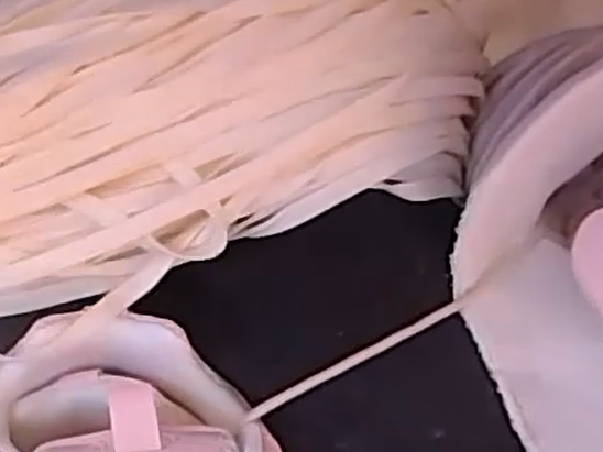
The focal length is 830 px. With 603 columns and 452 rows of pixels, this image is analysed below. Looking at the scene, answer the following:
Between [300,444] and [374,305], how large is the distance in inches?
2.26

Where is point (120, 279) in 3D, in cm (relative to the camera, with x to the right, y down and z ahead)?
(-7.1, 2.1, 32.0)

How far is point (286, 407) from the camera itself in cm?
30.8

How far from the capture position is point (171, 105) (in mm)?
305

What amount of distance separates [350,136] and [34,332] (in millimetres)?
143

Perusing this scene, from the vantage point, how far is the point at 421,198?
346mm

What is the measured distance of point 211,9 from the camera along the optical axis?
313mm

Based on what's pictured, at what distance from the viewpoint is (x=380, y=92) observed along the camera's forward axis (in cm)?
34.1

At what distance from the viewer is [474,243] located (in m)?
0.34

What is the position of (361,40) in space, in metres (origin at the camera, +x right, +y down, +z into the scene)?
(0.022, -0.074, 0.341)

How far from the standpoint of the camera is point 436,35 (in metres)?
0.37

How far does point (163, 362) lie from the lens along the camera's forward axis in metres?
0.32

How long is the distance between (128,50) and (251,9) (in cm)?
5.2

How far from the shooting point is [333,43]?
0.34 meters

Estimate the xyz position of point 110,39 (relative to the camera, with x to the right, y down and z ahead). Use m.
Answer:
(-0.070, -0.070, 0.298)
